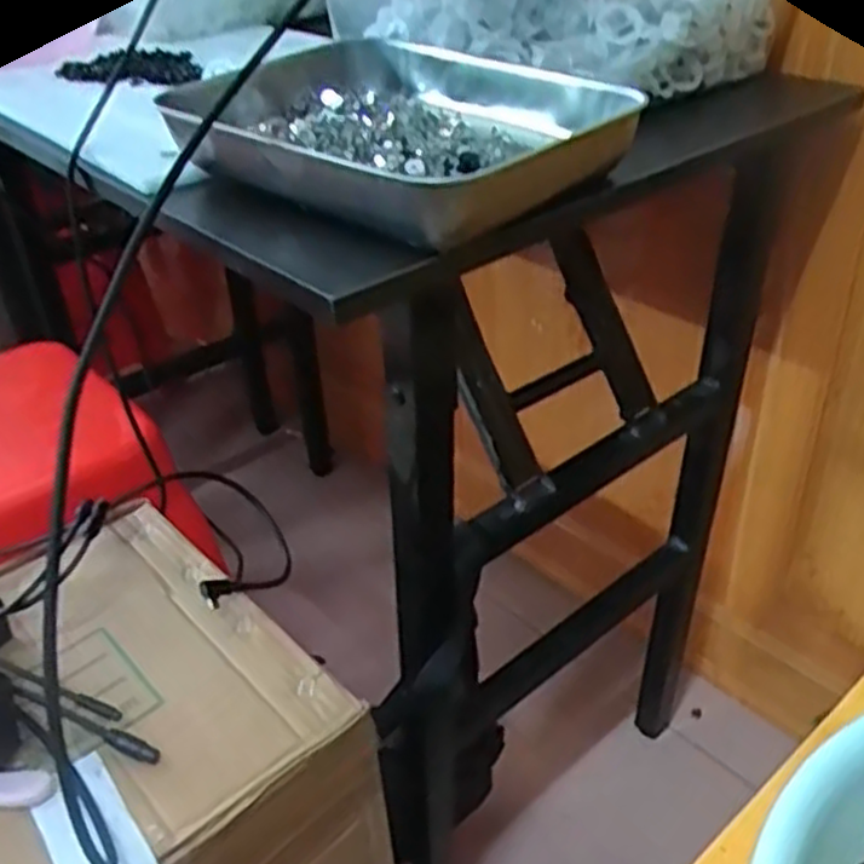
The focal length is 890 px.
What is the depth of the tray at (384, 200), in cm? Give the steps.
Edge pixels: (165, 91), (584, 178)
True span: about 25.8 cm
Apparent span = sqrt((584 - 165)^2 + (178 - 91)^2) = 428 px
Distance = focal length * true span / apparent span = 890 * 25.8 / 428 = 53.6 cm
